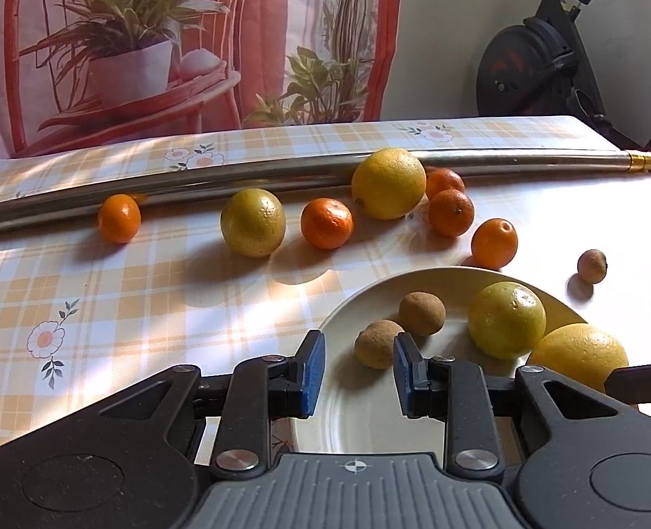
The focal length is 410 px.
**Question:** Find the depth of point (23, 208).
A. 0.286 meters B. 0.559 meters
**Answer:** A. 0.286 meters

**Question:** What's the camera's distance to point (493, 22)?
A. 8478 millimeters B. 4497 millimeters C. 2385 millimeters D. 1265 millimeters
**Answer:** D. 1265 millimeters

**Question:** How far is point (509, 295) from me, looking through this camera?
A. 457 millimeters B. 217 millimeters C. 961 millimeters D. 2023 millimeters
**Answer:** B. 217 millimeters

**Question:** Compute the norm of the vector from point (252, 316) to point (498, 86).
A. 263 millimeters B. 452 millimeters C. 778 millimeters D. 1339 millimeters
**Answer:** D. 1339 millimeters

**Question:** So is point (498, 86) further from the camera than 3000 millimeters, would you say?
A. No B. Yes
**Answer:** A. No

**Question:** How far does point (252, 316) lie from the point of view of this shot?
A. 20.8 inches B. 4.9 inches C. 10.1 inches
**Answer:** C. 10.1 inches

